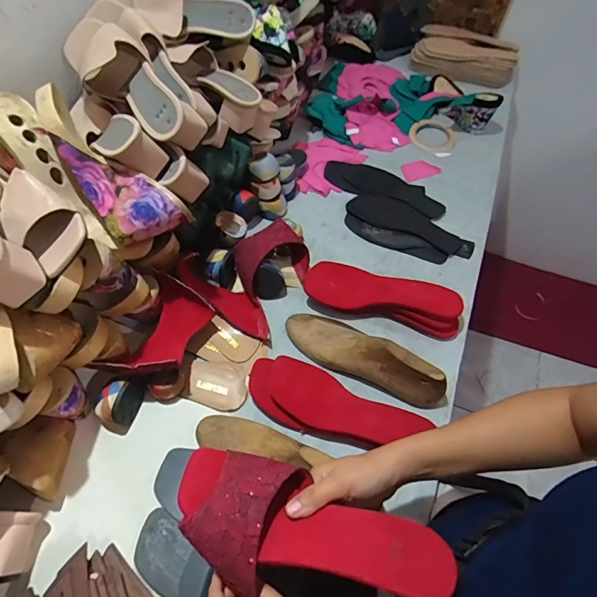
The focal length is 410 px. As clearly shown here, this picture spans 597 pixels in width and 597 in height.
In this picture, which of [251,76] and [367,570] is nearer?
[367,570]

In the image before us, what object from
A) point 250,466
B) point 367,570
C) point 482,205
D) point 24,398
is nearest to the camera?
point 367,570

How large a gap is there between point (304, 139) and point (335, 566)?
2.817ft

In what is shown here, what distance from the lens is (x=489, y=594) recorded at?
31.1cm

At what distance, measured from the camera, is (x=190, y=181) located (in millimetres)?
555

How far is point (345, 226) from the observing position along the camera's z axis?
0.777 metres

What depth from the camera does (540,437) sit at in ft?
1.260

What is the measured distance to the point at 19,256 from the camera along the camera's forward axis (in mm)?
401

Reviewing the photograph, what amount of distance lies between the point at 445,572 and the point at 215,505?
18.8 centimetres

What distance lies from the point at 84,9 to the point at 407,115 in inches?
27.58

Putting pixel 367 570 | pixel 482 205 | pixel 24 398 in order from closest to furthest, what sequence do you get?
pixel 367 570 < pixel 24 398 < pixel 482 205

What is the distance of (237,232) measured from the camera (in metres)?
0.689

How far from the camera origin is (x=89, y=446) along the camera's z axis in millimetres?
539

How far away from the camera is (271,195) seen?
0.760 m

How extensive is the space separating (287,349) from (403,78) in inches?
33.40

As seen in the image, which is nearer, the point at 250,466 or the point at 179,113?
the point at 250,466

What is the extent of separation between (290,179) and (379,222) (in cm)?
19.0

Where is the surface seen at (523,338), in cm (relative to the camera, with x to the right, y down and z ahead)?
(83.9, 14.9, 154.3)

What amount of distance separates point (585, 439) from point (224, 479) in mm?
325

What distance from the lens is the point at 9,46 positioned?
54.7 cm

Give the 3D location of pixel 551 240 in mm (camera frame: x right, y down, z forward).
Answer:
(990, -227, 1617)

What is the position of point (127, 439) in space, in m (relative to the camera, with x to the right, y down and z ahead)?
(-0.225, 0.186, 0.545)

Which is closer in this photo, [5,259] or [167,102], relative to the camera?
[5,259]
